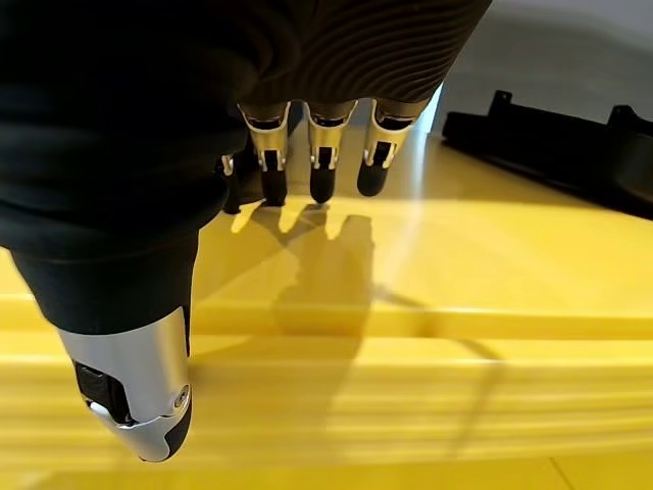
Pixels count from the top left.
- point x=371, y=57 camera distance: 7.5 centimeters
- Distance (point x=378, y=410, point x=286, y=325): 4.4 centimeters
- estimated depth of point x=436, y=317: 11.9 centimeters
- true distance point x=234, y=240 to point x=371, y=57: 9.7 centimeters
- point x=378, y=410/point x=234, y=240 farther from lens: point x=234, y=240
- distance camera to point x=614, y=325: 12.5 centimeters
- point x=381, y=433 depth (from camera): 11.9 centimeters
- point x=286, y=325 depth: 11.3 centimeters
